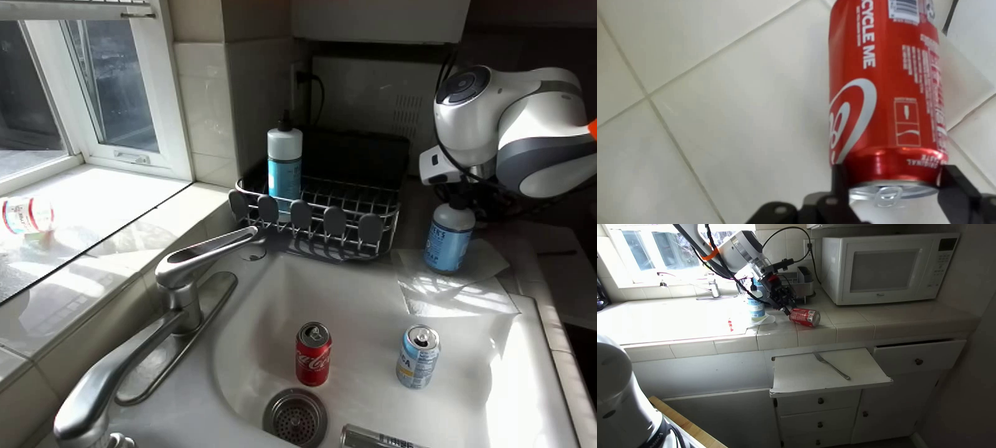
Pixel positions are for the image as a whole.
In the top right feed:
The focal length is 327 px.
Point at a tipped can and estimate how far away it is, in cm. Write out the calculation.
Position in the image: (887, 85)
Opposite edges: (829, 93), (941, 93)
Size in pixels = 941 - 829 = 112 px
True size: about 6.0 cm
Distance = focal length * true size / size in pixels = 327 * 6.0 / 112 = 17.5 cm
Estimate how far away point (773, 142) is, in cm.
23.3
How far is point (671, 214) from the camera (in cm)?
22.2
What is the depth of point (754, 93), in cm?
24.5
